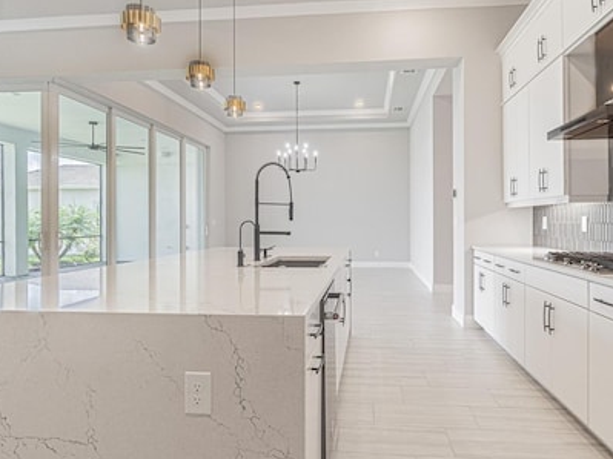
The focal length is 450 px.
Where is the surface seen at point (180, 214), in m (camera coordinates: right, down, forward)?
(-2.23, -0.28, 8.21)

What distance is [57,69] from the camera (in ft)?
16.3

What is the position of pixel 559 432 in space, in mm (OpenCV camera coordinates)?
(1347, 1074, 2321)

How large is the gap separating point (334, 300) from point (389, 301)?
159 inches

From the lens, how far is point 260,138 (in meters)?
10.3

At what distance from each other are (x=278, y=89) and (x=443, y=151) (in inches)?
115

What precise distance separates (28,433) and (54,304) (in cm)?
39

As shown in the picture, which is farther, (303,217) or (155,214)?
(303,217)

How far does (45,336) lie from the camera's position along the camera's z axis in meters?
1.41

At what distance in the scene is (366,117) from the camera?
9.22 meters

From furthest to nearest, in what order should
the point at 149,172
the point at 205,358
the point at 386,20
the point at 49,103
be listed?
the point at 149,172 > the point at 49,103 > the point at 386,20 > the point at 205,358

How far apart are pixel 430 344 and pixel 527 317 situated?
1.18 m

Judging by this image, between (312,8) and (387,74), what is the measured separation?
7.92ft

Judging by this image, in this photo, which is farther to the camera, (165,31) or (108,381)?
(165,31)

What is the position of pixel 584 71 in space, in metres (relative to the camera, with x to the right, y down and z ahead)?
(1.84, -1.05, 2.85)

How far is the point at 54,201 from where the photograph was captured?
215 inches

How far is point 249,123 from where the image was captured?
9816mm

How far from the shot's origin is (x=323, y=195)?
399 inches

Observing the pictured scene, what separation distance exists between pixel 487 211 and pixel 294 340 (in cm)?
361

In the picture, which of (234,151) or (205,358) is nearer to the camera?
(205,358)

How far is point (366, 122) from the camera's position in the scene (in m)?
9.46

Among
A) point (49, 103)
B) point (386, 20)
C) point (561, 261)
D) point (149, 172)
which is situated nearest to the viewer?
point (561, 261)

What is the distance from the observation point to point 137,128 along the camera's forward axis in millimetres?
7012
